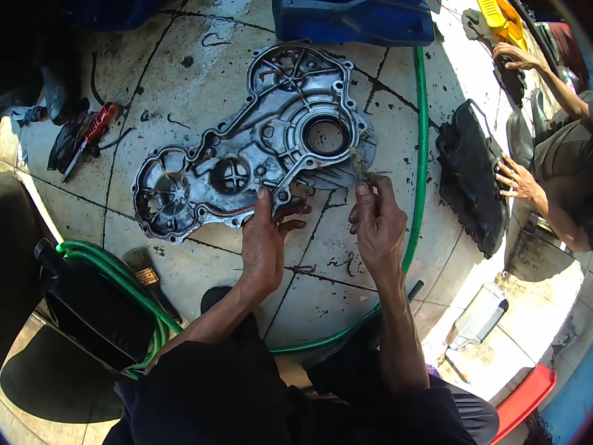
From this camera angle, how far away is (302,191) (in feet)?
1.275

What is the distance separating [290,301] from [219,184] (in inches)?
10.89

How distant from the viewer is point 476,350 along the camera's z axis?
0.618 m

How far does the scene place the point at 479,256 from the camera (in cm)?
55.3

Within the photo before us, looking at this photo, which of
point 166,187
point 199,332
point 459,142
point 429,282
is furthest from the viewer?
point 429,282

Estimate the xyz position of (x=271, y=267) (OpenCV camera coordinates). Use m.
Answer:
(-0.032, 0.058, 0.286)

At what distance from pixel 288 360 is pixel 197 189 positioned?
486mm

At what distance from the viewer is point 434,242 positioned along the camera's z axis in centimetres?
48.8

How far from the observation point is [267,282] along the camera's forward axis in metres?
0.286

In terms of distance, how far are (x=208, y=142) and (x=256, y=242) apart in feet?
0.550

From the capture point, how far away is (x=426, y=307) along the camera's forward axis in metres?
0.565

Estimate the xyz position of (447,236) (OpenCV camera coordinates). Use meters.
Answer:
(0.391, 0.033, 0.492)

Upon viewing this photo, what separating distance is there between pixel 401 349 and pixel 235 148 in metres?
0.392

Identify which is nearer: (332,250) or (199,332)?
(199,332)

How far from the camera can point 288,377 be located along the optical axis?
0.525 m

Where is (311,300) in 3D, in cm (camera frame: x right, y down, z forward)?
(3.4, 16.5, 46.7)

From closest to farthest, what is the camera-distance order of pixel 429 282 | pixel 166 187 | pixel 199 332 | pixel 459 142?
pixel 199 332
pixel 166 187
pixel 459 142
pixel 429 282

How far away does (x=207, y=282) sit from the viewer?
1.329 feet

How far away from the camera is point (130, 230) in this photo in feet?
1.123

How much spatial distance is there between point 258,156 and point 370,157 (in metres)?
0.162

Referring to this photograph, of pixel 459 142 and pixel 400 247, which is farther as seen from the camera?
pixel 459 142

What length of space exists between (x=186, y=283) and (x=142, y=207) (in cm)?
17.2

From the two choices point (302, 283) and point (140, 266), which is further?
point (302, 283)
